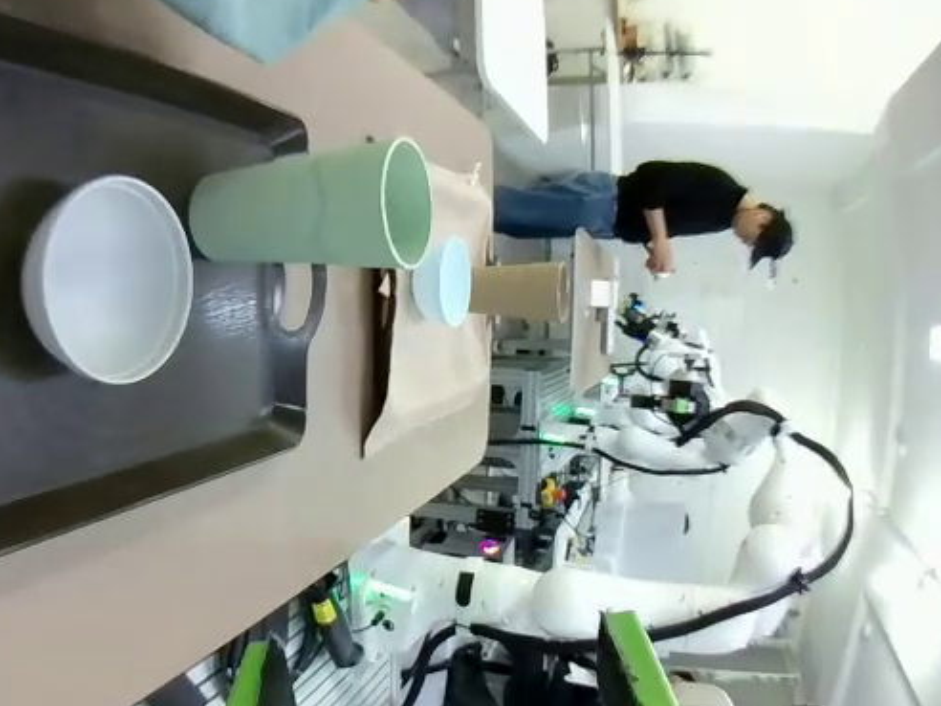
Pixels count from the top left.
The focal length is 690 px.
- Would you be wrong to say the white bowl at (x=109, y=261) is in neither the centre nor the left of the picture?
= yes
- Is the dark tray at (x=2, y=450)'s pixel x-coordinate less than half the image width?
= yes
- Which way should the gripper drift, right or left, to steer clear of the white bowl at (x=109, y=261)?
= right
